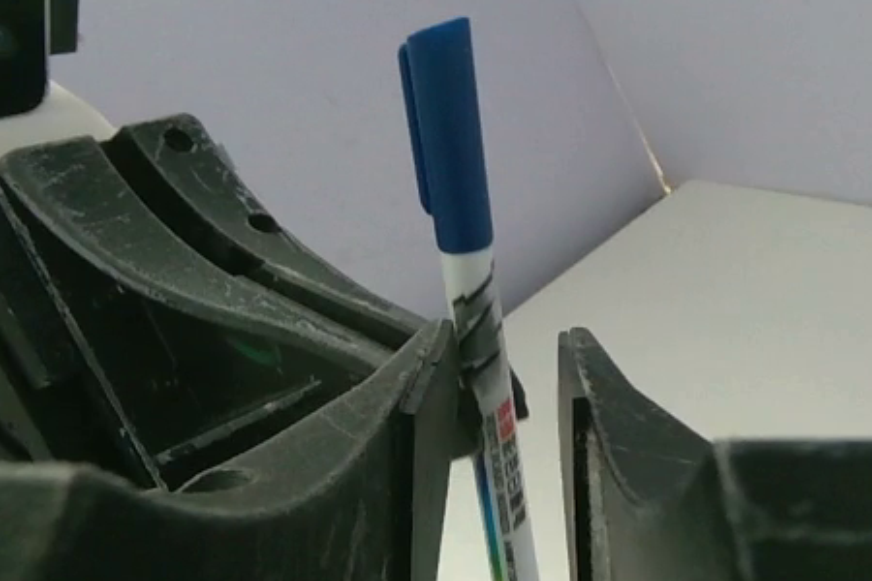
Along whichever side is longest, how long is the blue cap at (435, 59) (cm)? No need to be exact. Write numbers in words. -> Four centimetres.
